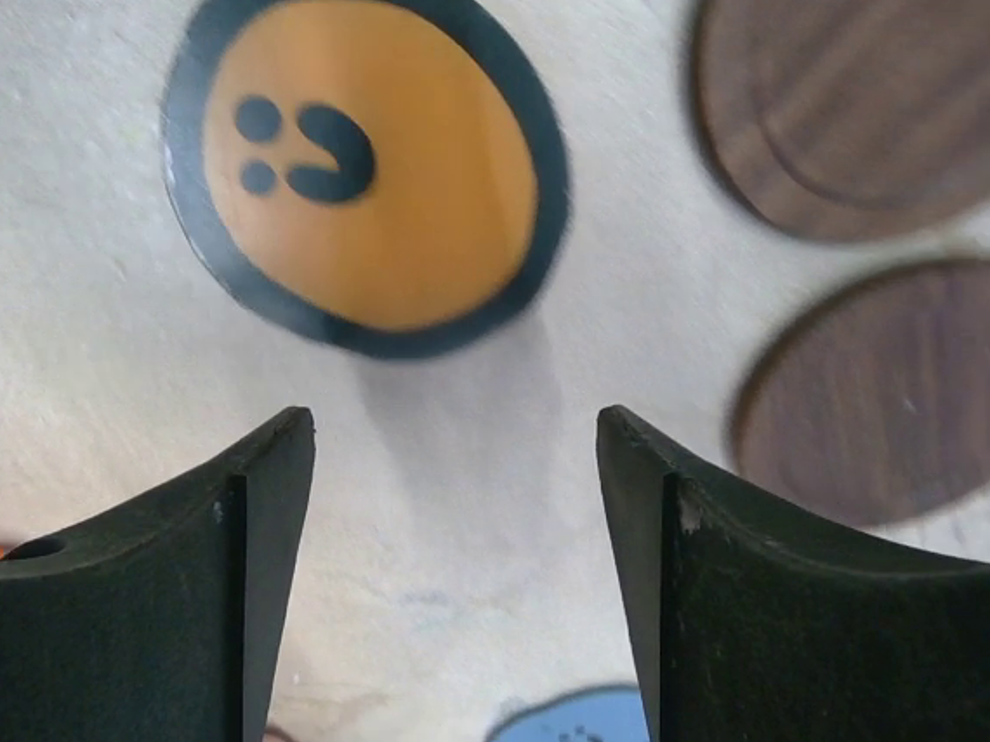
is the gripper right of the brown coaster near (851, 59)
nope
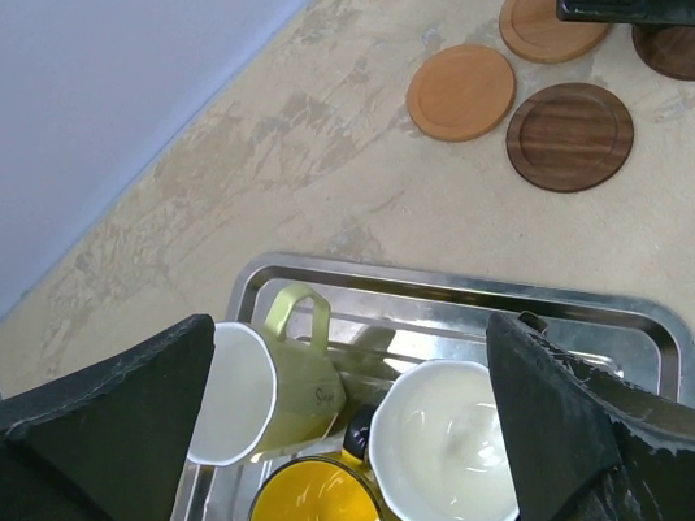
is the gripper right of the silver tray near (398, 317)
nope
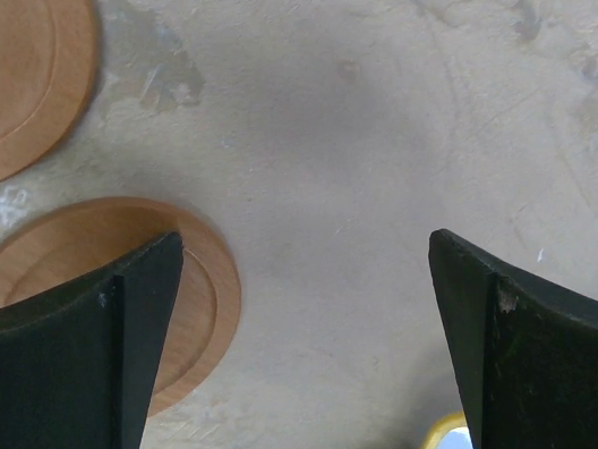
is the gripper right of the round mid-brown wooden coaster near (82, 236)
yep
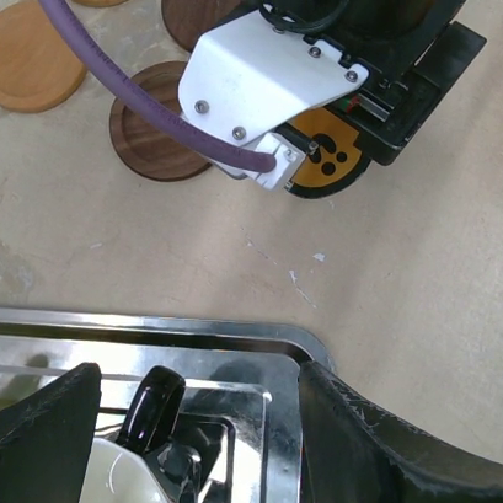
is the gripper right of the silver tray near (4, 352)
yep
